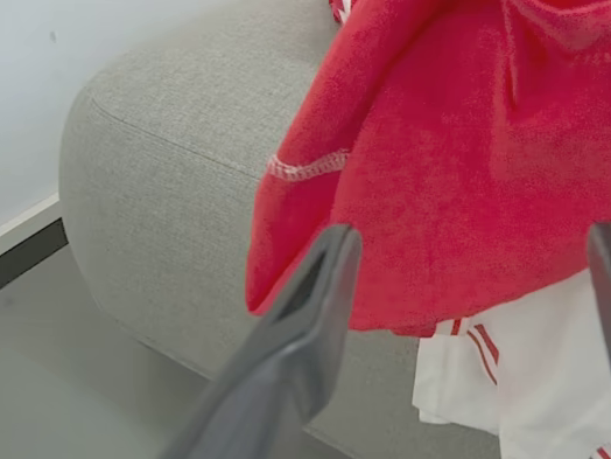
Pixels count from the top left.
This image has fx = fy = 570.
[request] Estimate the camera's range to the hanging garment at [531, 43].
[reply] Roughly 149 millimeters
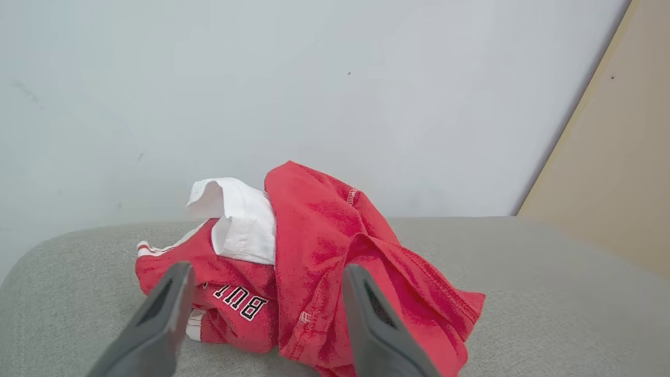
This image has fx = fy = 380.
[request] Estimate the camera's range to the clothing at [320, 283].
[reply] Roughly 226 millimeters
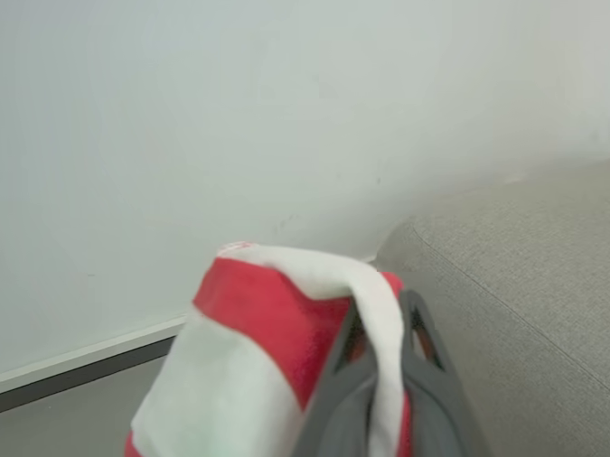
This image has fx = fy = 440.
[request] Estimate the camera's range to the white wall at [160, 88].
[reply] Roughly 579 millimeters
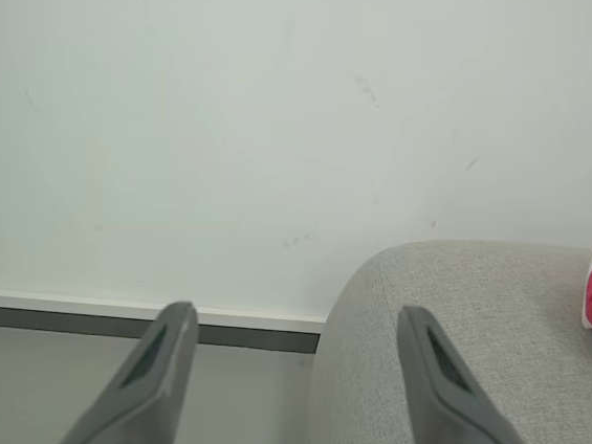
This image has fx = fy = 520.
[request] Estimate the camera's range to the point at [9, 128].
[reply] Roughly 688 millimeters
